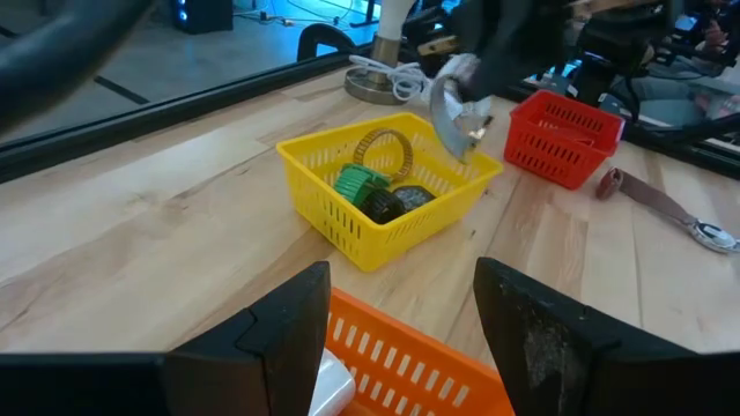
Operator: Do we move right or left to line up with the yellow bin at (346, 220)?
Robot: Left, no doubt.
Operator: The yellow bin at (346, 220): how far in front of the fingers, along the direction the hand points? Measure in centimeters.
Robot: 13.1 cm in the pointing direction.
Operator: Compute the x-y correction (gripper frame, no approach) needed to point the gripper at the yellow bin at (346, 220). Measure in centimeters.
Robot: Move the gripper 2.8 cm to the left and 3.3 cm down.
